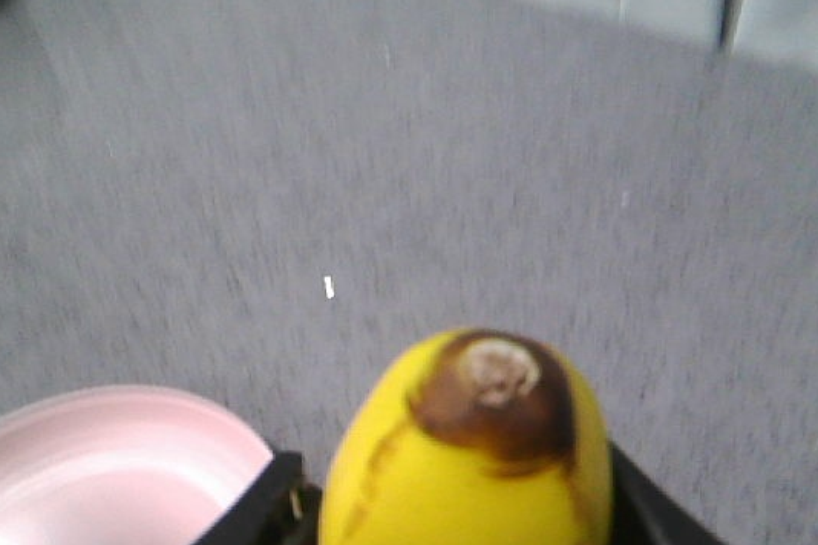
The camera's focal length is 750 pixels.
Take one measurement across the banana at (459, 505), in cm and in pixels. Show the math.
Real size ≈ 3.5 cm
Edge pixels: (322, 505), (610, 505)
Apparent size = 610 − 322 = 288 px
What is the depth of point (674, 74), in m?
0.538
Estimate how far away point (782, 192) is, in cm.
44.9
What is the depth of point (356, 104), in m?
0.542
